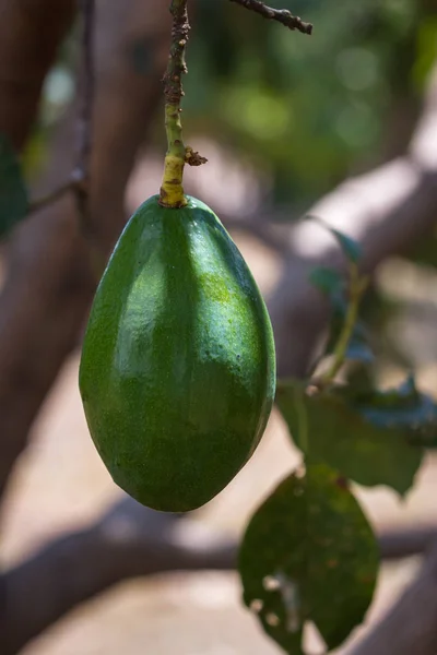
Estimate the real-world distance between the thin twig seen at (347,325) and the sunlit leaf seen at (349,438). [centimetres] 5.6 centimetres.
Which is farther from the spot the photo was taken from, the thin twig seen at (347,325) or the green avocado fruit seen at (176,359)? The thin twig.
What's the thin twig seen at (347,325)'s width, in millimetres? 6 millimetres.
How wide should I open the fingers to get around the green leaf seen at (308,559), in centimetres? 6.5 centimetres.
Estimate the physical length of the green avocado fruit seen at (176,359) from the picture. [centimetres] 11.3 centimetres.
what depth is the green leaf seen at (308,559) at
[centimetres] 69.7 centimetres.
